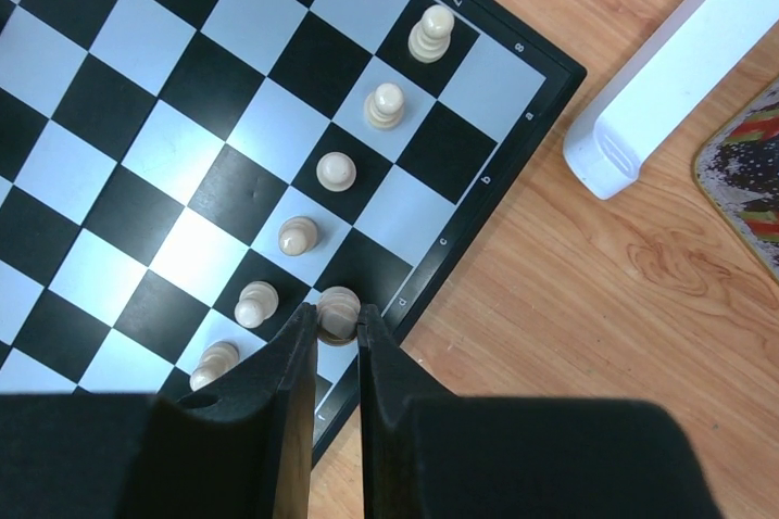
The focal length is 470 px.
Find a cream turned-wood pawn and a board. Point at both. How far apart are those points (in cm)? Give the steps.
Cream turned-wood pawn: pixel (259, 301), depth: about 18.7 cm
Board: pixel (121, 143), depth: about 19.1 cm
Difference in the image plane: about 8.7 cm
Depth difference = 19.1 - 18.7 = 0.4 cm
Total distance = sqrt(difference in the image plane^2 + depth difference^2) = sqrt(8.7^2 + 0.4^2) = 8.7 cm
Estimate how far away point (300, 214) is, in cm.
19.8
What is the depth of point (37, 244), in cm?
19.6
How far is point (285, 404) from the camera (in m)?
0.073
